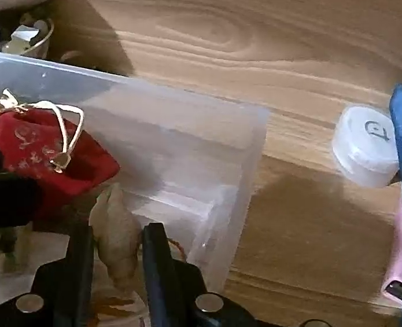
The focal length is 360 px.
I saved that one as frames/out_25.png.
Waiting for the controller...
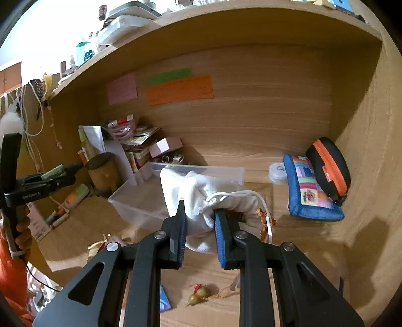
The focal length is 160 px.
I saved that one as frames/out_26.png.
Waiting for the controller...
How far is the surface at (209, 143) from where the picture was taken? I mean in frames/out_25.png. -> The estimated depth of the surface at (209, 143) from the camera is 197mm.
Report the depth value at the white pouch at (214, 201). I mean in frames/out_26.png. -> The estimated depth of the white pouch at (214, 201) from the camera is 100mm.
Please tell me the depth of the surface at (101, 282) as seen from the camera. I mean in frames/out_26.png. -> The z-distance from the camera to the surface at (101, 282) is 39mm.
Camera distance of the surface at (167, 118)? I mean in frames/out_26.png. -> In camera coordinates, the surface at (167, 118) has a depth of 445mm.
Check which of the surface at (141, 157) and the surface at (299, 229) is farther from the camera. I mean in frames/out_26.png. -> Of the surface at (141, 157) and the surface at (299, 229), the camera is farther from the surface at (141, 157).
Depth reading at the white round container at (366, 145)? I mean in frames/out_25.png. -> The z-distance from the camera to the white round container at (366, 145) is 249mm.
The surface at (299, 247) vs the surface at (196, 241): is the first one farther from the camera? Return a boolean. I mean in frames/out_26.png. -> True
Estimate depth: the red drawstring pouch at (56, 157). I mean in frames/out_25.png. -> Measured from the camera, the red drawstring pouch at (56, 157) is 181mm away.
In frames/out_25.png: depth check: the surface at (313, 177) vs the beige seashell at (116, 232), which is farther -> Of the surface at (313, 177) and the beige seashell at (116, 232), the one with the larger depth is the surface at (313, 177).
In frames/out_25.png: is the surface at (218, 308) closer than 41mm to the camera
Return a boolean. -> False
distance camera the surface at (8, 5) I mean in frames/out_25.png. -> The estimated depth of the surface at (8, 5) from the camera is 228mm.
